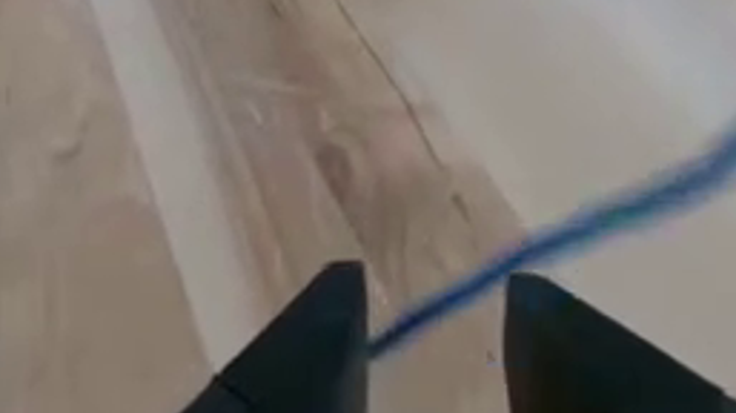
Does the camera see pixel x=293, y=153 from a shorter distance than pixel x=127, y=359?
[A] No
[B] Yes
A
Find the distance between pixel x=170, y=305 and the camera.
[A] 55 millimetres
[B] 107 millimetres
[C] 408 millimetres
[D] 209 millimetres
D
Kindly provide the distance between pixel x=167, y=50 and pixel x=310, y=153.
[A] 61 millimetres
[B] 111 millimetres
A
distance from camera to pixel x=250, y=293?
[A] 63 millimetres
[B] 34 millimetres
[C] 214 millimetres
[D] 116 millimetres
C
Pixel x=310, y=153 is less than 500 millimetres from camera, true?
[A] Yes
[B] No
A
